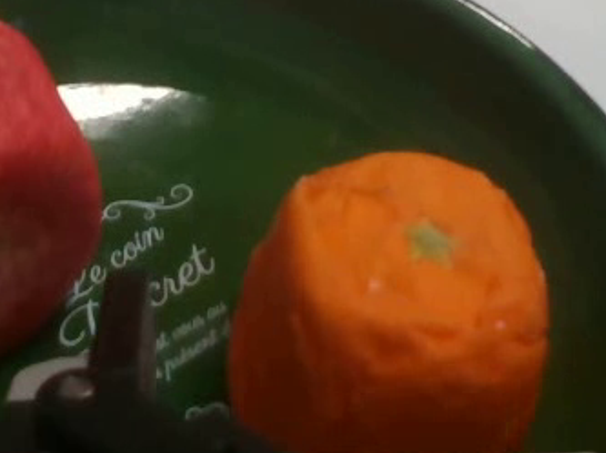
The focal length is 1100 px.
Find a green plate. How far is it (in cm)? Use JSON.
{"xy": [232, 55], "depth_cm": 28.9}
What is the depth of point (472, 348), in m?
0.182
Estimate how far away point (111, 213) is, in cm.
25.8
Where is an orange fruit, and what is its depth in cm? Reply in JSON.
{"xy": [390, 330], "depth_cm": 18.2}
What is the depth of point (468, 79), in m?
0.266
